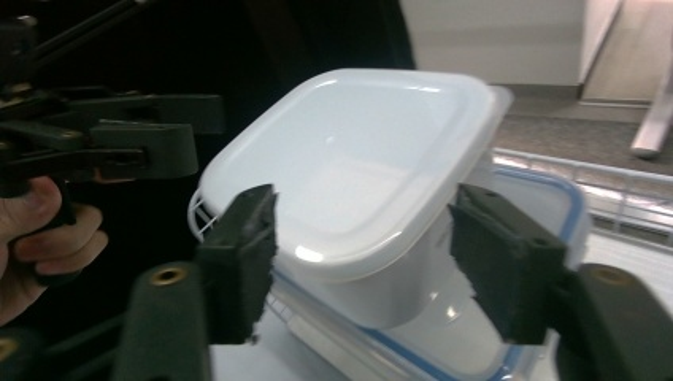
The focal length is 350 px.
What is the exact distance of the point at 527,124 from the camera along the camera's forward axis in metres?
1.47

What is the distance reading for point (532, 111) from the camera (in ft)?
5.00

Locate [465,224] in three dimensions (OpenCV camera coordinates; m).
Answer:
(0.042, 0.011, 0.110)

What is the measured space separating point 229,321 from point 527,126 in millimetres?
1657

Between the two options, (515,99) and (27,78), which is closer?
(27,78)

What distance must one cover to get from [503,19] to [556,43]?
223 millimetres

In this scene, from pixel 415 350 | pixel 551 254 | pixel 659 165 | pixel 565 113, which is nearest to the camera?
pixel 551 254

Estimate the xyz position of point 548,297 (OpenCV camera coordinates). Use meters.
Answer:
(0.050, 0.025, 0.081)

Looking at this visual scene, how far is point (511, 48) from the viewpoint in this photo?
1450 millimetres

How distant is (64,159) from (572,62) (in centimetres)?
170.0

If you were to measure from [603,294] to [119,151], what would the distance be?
16.8 cm

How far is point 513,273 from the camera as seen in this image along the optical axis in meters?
0.08

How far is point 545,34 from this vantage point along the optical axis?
1342 millimetres

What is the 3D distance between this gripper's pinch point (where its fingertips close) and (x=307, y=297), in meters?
0.09

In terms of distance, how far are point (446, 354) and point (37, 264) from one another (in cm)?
22.4

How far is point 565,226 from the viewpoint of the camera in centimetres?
16.3

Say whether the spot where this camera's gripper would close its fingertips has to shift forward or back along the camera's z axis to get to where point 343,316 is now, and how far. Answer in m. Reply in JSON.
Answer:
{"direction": "forward", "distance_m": 0.055}

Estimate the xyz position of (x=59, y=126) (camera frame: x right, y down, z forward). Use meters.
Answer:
(-0.148, -0.034, 0.184)

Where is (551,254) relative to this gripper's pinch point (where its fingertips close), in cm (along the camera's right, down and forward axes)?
(4.0, 0.8, -3.4)

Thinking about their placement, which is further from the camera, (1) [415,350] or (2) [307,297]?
(2) [307,297]

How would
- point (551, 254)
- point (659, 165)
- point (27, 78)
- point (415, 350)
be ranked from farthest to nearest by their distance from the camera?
point (659, 165)
point (27, 78)
point (415, 350)
point (551, 254)

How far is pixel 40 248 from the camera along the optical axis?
0.615 ft

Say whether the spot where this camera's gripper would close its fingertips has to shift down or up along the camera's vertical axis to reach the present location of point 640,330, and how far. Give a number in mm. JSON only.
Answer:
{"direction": "down", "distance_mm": 19}

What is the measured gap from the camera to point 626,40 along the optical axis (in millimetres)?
1573

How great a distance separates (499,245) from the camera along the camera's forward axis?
8.8cm

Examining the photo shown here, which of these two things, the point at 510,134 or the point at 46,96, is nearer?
the point at 46,96

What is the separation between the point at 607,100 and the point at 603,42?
0.36m
